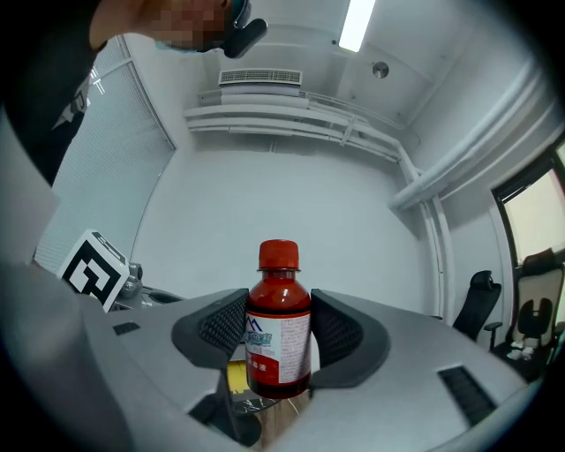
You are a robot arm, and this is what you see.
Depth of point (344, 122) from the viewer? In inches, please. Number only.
49.8
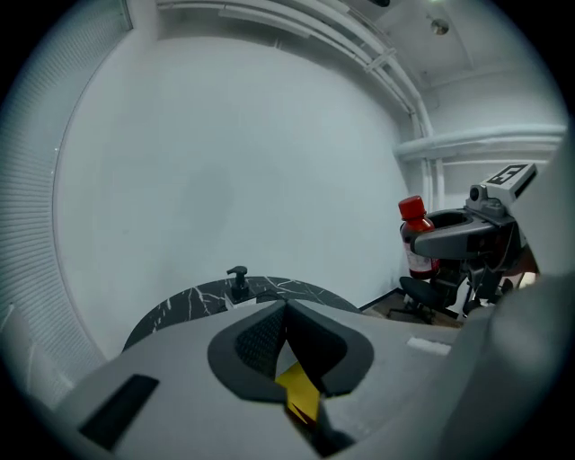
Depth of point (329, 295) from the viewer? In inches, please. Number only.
23.3
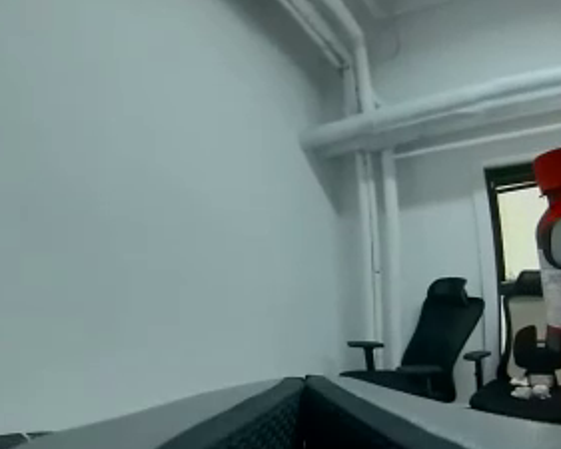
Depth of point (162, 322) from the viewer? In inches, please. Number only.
43.8
